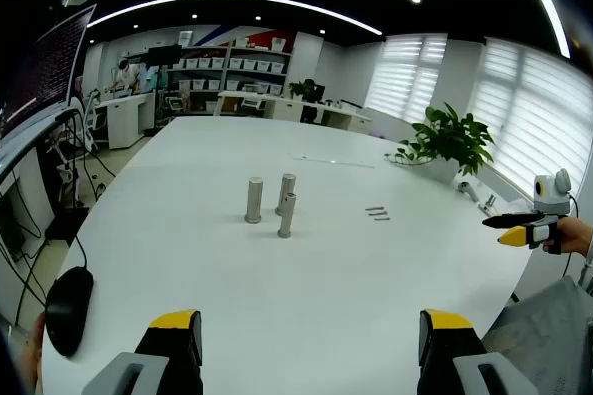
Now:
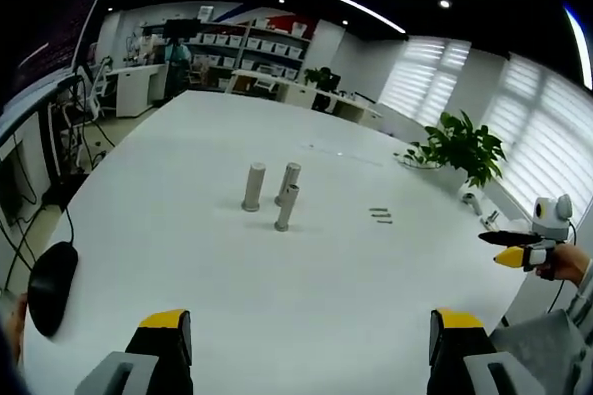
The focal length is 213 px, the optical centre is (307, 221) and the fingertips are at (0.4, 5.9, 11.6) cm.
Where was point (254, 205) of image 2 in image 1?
[256, 217]
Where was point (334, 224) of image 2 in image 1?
[334, 226]
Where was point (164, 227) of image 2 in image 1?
[171, 246]
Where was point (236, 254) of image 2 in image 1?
[243, 264]
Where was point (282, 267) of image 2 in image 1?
[288, 272]
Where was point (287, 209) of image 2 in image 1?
[287, 217]
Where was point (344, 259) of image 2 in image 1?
[347, 258]
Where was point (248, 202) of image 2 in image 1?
[250, 215]
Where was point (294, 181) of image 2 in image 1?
[291, 190]
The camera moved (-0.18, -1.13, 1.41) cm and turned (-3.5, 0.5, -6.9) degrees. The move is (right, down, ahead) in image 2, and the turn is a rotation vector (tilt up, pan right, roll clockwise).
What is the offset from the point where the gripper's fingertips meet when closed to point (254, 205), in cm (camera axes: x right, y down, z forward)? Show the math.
In image 1: (256, 217)
Lens distortion: small
With the camera's turn undone = (256, 217) rotated by (3.5, -0.5, 6.9) degrees = (255, 198)
Shift in y = 198 - 205 = -7 px, too small to triangulate
Estimated depth: about 28.5 cm
Right of the camera: about -7.3 cm
Down from the camera: about -2.2 cm
From the fingertips = (right, down, depth) - fingertips = (-7.3, -2.2, 28.5) - (0.4, 5.9, 11.6) = (-7.7, -8.1, 16.9) cm
Would closing now pinch that exact spot? no
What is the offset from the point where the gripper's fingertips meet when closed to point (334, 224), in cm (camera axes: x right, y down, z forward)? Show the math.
In image 1: (334, 226)
Lens distortion: small
With the camera's turn undone = (334, 226) rotated by (3.5, -0.5, 6.9) degrees = (332, 216)
Shift in y = 216 - 224 = -8 px, too small to triangulate
Estimated depth: about 32.4 cm
Right of the camera = (x - centre x) * depth / focal length = (334 - 307) * 32.4 / 213 = 4.1 cm
Down from the camera = (y - centre y) * depth / focal length = (224 - 221) * 32.4 / 213 = 0.5 cm
From the fingertips = (right, down, depth) - fingertips = (4.1, 0.5, 32.4) - (0.4, 5.9, 11.6) = (3.7, -5.4, 20.8) cm
Would closing now pinch that exact spot? no
